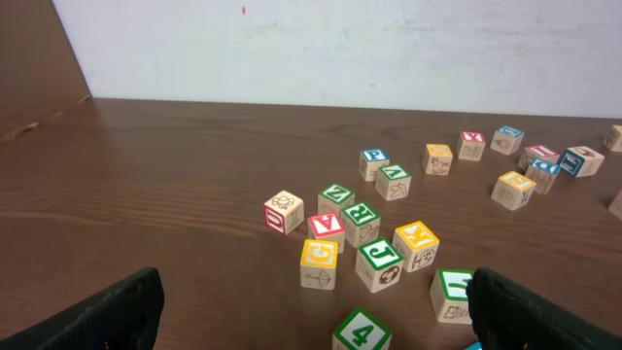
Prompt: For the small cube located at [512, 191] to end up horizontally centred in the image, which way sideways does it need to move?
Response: left

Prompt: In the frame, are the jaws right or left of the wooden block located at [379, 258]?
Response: left

